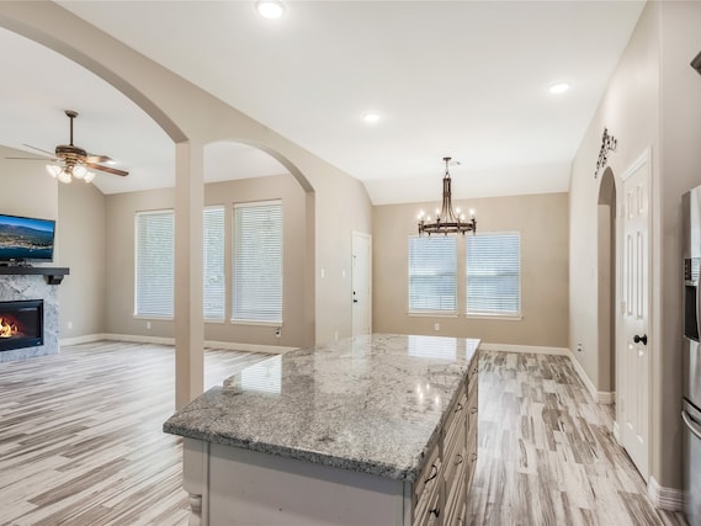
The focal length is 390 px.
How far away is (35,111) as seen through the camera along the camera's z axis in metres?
4.50

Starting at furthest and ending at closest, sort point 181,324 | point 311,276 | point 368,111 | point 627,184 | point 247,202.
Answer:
point 247,202 → point 311,276 → point 368,111 → point 181,324 → point 627,184

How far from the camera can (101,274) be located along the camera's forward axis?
8296mm

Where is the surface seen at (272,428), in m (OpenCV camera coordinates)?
(-0.23, 0.49, 1.16)

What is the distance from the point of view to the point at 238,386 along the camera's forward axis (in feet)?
5.18

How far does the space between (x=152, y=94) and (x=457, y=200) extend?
552 centimetres

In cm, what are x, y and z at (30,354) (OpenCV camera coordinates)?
(-516, 147, 641)

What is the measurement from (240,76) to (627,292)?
360cm

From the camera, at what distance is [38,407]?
13.5 ft

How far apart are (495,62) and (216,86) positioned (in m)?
2.45

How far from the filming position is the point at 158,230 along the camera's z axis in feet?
26.1

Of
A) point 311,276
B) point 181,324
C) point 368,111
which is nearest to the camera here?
point 181,324

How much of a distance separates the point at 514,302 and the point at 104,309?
8249mm

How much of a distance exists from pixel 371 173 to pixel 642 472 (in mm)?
5409

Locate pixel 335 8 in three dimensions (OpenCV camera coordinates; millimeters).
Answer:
(-93, -1653, 2527)

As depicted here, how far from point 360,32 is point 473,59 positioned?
3.18 ft

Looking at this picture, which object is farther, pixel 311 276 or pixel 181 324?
pixel 311 276

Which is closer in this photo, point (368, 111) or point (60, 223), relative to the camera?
point (368, 111)

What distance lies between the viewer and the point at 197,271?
353 centimetres

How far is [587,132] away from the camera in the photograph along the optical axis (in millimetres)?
4599

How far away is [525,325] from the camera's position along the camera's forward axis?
678cm

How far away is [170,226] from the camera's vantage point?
7853 millimetres

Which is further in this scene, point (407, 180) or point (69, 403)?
point (407, 180)
